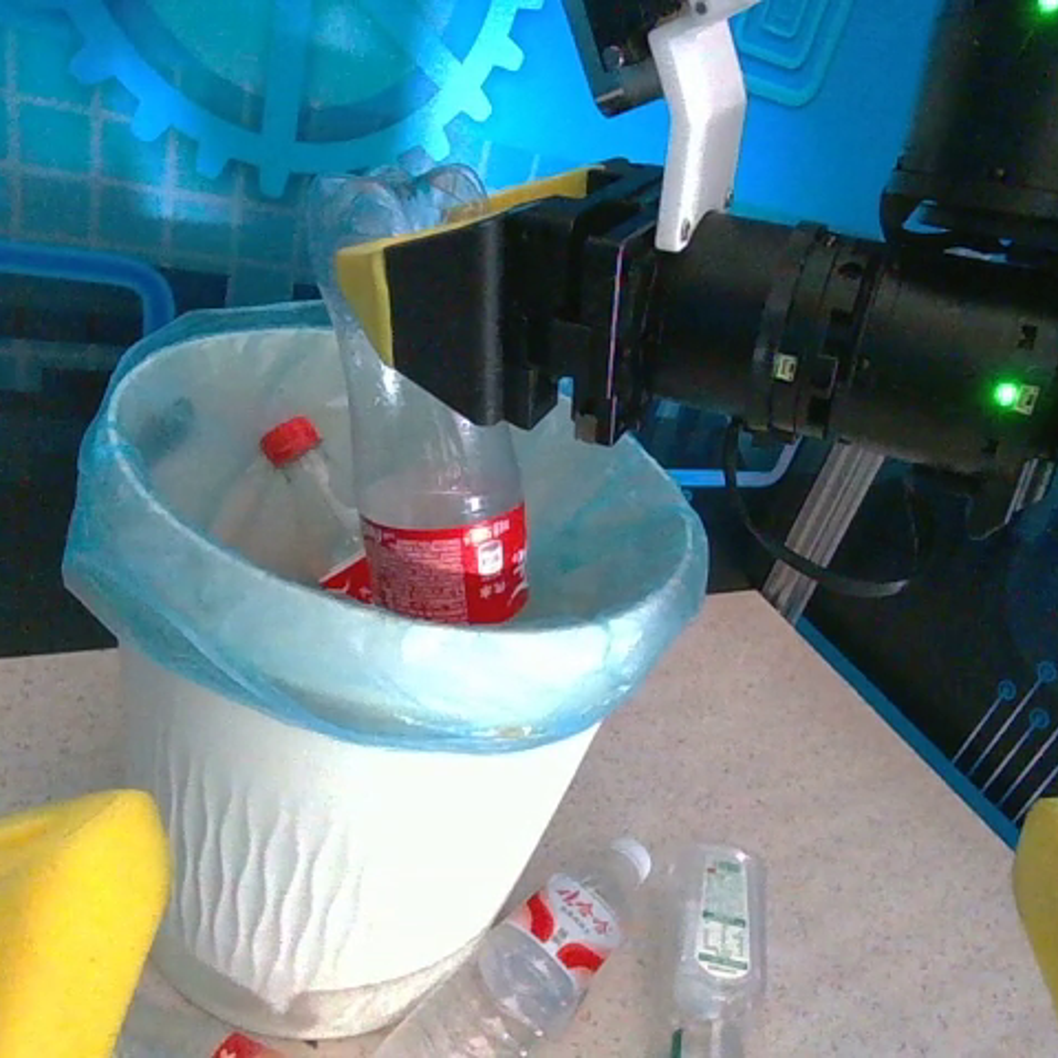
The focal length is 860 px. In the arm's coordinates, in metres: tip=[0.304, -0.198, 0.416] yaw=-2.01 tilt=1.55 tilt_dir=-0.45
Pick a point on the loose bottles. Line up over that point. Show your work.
Loose bottles: at (532, 966)
Where the gripper would land: below the image
Gap right in the image ≈ 0.081 m
Gap up in the image ≈ 0.222 m
Image right, in the arm's axes = (cos(yaw), sin(yaw)) = (cos(-2.01), sin(-2.01)) = (-0.425, -0.905)
Image up, in the arm's axes = (-sin(yaw), cos(yaw)) = (0.905, -0.425)
Move = gap right × image right + gap up × image up = 0.081 × (-0.425, -0.905) + 0.222 × (0.905, -0.425) = (0.166, -0.168) m
Goal = tip + move = (0.304, -0.198) + (0.166, -0.168) = (0.470, -0.366) m
Distance to move = √(0.166² + (-0.168)²) = 0.236 m
Lined up to begin with (within 0.02 m)? 0.236 ≥ 0.02, so no
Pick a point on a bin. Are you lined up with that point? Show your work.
Bin: at (311, 838)
Where the gripper would land: below the image
Gap right in the image ≈ -0.043 m
Gap up in the image ≈ 0.176 m
Image right, in the arm's axes = (cos(yaw), sin(yaw)) = (cos(-2.01), sin(-2.01)) = (-0.425, -0.905)
Image up, in the arm's axes = (-sin(yaw), cos(yaw)) = (0.905, -0.425)
Move = gap right × image right + gap up × image up = -0.043 × (-0.425, -0.905) + 0.176 × (0.905, -0.425) = (0.178, -0.036) m
Goal = tip + move = (0.304, -0.198) + (0.178, -0.036) = (0.482, -0.234) m
Distance to move = √(0.178² + (-0.036)²) = 0.182 m
Lined up (within 0.02 m)? 0.182 ≥ 0.02, so no
